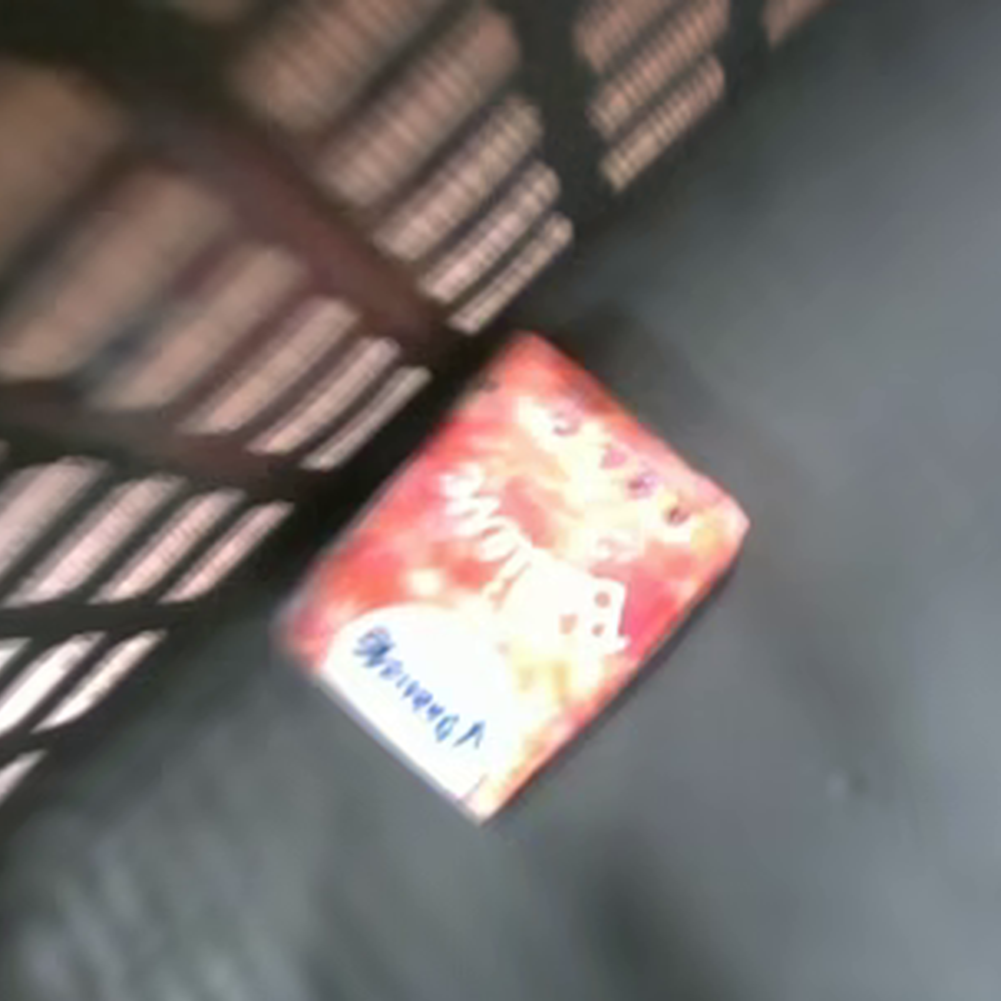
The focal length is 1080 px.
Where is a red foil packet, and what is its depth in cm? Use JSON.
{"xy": [520, 573], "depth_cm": 19.2}
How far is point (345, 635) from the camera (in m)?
0.20
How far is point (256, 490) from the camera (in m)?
0.18
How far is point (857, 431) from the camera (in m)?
0.21
